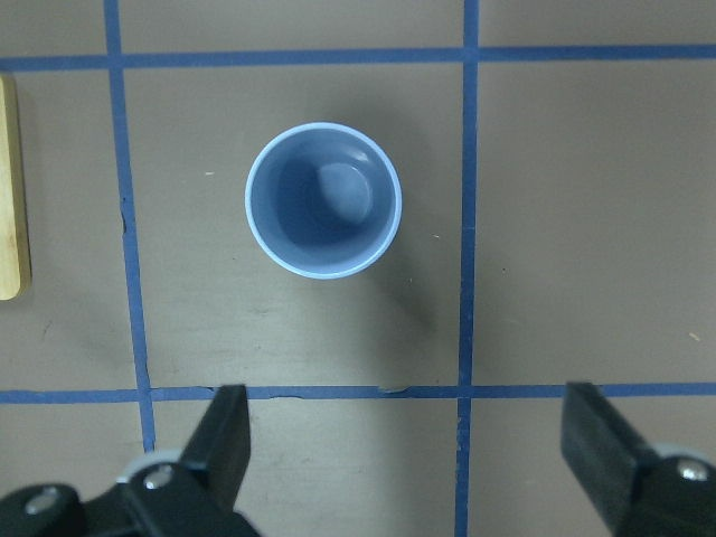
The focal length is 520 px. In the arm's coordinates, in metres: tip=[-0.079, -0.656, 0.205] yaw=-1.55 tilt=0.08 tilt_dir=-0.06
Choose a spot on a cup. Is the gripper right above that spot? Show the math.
Cup: pixel (324, 200)
Going straight down, the gripper lands at: (388, 283)
Error right in the image ≈ -0.043 m
Error up in the image ≈ 0.059 m
Image right, in the arm's axes = (cos(yaw), sin(yaw)) = (cos(-1.55), sin(-1.55)) = (0.021, -1.000)
Image up, in the arm's axes = (-sin(yaw), cos(yaw)) = (1.000, 0.021)
Move = error right × image right + error up × image up = -0.043 × (0.021, -1.000) + 0.059 × (1.000, 0.021) = (0.058, 0.044) m
Goal = tip + move = (-0.079, -0.656) + (0.058, 0.044) = (-0.021, -0.612) m
Distance to move = √(0.058² + 0.044²) = 0.073 m
Lined up (within 0.02 m)? 0.073 ≥ 0.02, so no
